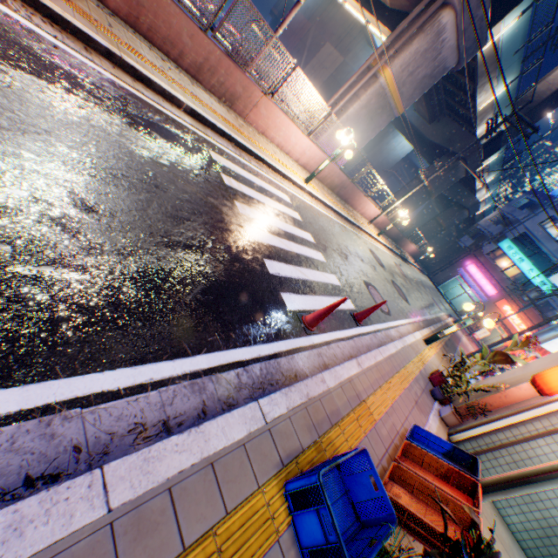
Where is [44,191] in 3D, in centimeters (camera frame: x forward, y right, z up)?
(255, -214, 80)

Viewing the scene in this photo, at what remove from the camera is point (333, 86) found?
24672mm

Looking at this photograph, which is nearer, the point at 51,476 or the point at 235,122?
the point at 51,476

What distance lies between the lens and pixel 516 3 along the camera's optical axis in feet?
38.9

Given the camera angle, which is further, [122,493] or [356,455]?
[356,455]

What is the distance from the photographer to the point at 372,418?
13.5 feet

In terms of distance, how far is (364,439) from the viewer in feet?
12.0

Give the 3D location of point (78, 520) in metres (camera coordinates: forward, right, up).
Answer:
(1.38, -0.99, -1.19)

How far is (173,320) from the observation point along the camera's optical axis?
109 inches

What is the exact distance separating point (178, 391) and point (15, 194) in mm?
2139

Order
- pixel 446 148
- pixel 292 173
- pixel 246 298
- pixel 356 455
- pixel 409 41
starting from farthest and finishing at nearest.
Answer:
pixel 446 148, pixel 409 41, pixel 292 173, pixel 246 298, pixel 356 455

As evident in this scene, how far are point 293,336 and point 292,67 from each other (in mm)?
8344

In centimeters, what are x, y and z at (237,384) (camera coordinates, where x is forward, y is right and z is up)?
(288, -43, -109)

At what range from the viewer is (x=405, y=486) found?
3.38 m

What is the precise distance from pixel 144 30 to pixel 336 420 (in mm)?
8775

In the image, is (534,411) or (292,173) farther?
(292,173)

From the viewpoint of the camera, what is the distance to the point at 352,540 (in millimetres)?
2473

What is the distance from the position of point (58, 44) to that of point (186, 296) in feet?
14.6

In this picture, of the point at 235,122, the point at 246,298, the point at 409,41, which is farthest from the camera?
the point at 409,41

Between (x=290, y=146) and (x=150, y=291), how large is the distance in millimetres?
10029

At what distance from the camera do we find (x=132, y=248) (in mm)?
2932

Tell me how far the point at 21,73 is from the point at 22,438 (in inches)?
156

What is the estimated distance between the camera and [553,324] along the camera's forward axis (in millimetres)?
23891
